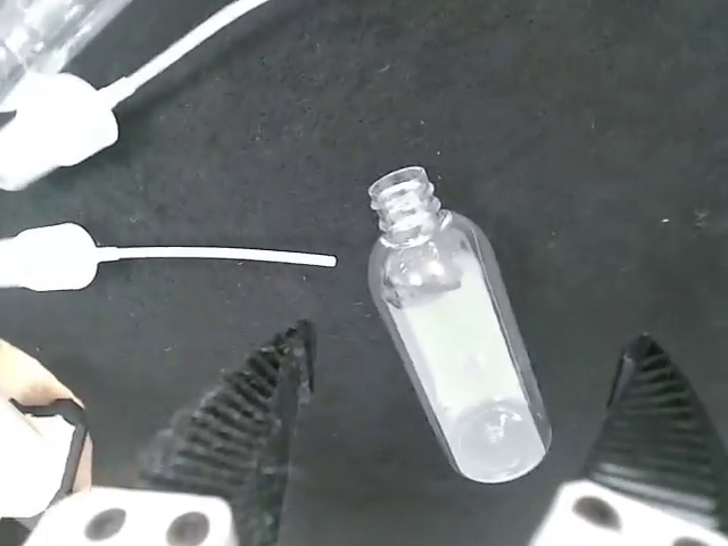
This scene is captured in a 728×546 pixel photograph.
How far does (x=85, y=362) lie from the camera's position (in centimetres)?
21.4

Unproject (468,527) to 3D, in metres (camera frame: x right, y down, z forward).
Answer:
(0.053, 0.125, 0.250)

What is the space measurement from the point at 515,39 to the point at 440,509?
0.668 feet

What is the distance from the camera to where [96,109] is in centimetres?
16.3

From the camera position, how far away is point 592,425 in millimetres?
220

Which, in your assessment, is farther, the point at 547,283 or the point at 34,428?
the point at 34,428

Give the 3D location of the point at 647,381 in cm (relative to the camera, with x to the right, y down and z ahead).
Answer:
(5.5, 2.2, 9.8)

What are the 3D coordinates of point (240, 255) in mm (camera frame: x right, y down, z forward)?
(-43, -4, 190)

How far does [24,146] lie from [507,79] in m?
0.152

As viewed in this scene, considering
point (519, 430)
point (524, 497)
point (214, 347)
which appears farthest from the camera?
point (524, 497)

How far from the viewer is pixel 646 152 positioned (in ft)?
0.554

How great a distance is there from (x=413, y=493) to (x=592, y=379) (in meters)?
0.096

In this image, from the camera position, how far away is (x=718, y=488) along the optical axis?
76 millimetres

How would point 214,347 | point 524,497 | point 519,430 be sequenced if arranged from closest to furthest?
point 519,430 → point 214,347 → point 524,497

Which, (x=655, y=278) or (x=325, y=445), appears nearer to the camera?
(x=655, y=278)

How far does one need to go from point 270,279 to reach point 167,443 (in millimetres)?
108

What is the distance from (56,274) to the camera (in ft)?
0.623

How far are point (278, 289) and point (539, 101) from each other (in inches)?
4.38

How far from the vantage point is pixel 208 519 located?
7.5 centimetres

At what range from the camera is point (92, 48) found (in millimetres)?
160

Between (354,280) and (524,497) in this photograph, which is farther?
(524,497)

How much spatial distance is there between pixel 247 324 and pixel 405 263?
0.077 metres

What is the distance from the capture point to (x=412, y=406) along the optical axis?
21.9 cm
